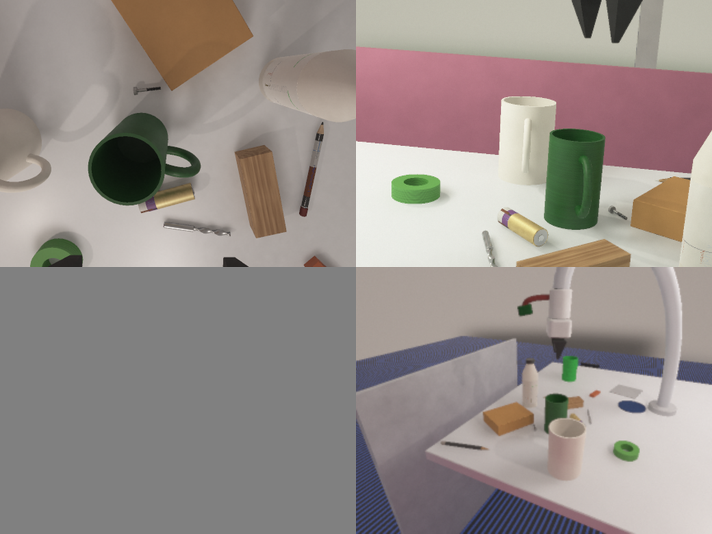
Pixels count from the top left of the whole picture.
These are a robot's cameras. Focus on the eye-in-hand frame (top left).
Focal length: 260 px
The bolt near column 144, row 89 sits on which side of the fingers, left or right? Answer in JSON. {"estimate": "left"}
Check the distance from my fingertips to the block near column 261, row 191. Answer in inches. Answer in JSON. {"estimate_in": 9.0}
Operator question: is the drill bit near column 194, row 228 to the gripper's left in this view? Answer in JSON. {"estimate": false}
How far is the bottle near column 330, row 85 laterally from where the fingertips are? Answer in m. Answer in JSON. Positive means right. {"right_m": 0.116}
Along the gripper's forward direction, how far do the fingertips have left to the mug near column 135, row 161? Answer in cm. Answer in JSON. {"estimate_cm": 21.5}
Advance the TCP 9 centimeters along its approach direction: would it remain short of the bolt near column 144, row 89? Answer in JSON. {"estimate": true}
